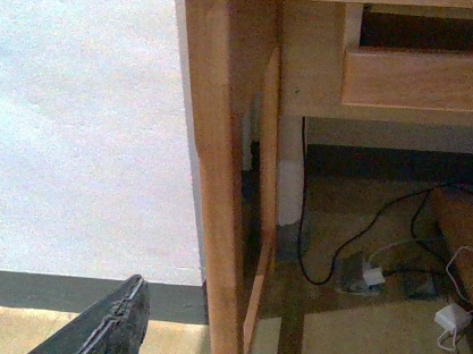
The desk leg seen at (x=231, y=32) sits 34.9 cm from the gripper's fingertips.
